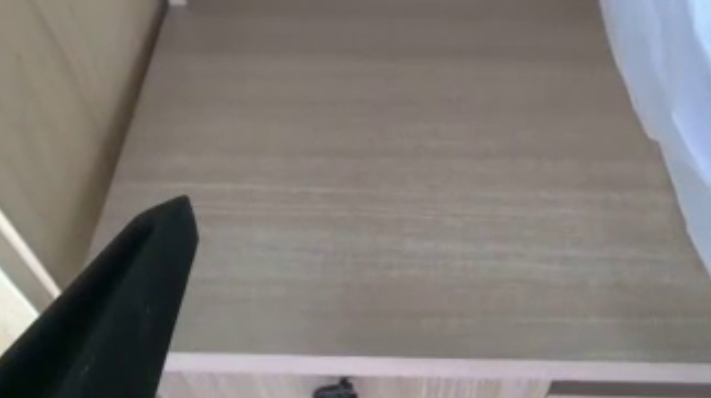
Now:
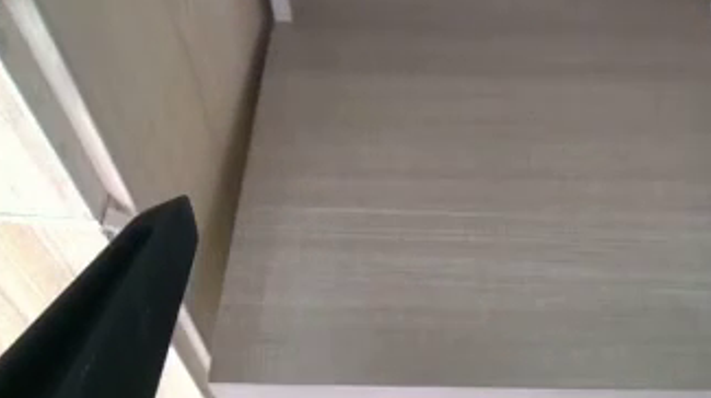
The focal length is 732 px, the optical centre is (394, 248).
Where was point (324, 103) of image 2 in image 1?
[209, 85]
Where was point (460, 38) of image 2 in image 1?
[351, 22]
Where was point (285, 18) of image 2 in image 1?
[179, 2]
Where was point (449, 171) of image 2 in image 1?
[323, 150]
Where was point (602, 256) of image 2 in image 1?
[464, 232]
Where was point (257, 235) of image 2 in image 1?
[127, 209]
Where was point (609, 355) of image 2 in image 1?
[458, 325]
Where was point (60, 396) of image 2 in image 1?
on the gripper
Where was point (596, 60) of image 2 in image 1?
[482, 44]
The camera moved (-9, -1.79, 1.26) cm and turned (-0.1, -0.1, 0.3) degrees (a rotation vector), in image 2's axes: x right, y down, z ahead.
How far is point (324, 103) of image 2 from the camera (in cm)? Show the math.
Same point in image 1: (209, 85)
Lens distortion: small
Without the rotation = (209, 85) rotated by (0.1, 0.1, -0.3) degrees = (209, 85)
Disparity in x = 209 - 324 = -115 px
Pixels from centre = 209 - 394 = -185 px
Depth = (focal length · move right - pixels from centre · move ahead) / disparity = (732 · (-9) - (-185) · 1.26) / (-115) = (-6588 - (-233.1)) / (-115) = -6354.9 / (-115) = 55.3 cm
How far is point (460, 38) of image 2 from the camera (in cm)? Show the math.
Same point in image 1: (351, 22)
Lens distortion: small
Without the rotation = (351, 22) rotated by (0.1, 0.1, -0.3) degrees = (351, 21)
Disparity in x = 351 - 460 = -109 px
Pixels from centre = 351 - 394 = -43 px
Depth = (focal length · move right - pixels from centre · move ahead) / disparity = (732 · (-9) - (-43) · 1.26) / (-109) = (-6588 - (-54.18)) / (-109) = -6533.82 / (-109) = 59.9 cm
